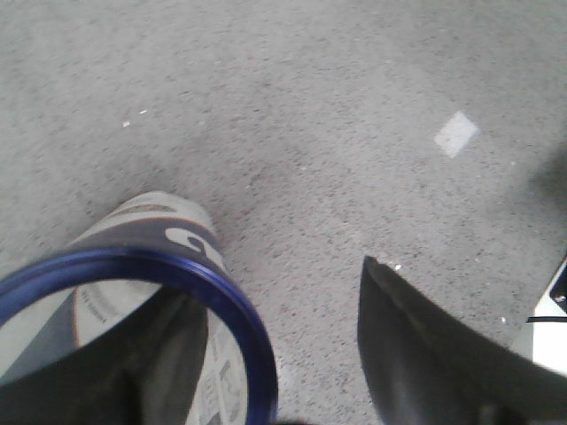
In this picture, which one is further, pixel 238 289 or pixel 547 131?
pixel 547 131

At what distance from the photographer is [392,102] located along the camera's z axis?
39.6cm

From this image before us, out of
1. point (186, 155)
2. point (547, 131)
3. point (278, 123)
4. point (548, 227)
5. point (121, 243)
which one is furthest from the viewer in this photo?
point (547, 131)

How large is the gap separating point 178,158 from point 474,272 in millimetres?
262

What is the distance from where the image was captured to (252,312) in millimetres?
110

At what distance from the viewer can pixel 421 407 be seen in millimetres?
80

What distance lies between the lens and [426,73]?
16.34 inches

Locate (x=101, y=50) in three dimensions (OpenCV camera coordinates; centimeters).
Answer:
(-14.1, -11.0, 33.7)

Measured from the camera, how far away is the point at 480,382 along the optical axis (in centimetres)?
6.5

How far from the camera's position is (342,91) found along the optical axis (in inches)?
15.15

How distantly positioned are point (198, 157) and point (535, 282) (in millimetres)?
311

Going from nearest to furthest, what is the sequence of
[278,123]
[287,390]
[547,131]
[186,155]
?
[287,390], [186,155], [278,123], [547,131]

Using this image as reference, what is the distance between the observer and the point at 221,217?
1.071 feet

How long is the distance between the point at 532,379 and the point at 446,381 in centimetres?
1.2

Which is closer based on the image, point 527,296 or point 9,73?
point 9,73

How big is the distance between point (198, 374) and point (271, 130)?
0.858ft

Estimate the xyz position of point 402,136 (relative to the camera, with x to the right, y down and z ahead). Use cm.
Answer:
(10.6, -5.0, 38.9)

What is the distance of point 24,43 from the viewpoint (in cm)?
32.3

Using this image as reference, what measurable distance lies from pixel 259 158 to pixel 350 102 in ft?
0.33

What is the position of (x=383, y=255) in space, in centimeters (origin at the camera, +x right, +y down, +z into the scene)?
(8.0, 5.1, 35.3)

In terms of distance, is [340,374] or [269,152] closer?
[340,374]

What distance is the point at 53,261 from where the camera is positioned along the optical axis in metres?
0.10

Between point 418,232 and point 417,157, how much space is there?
68 millimetres
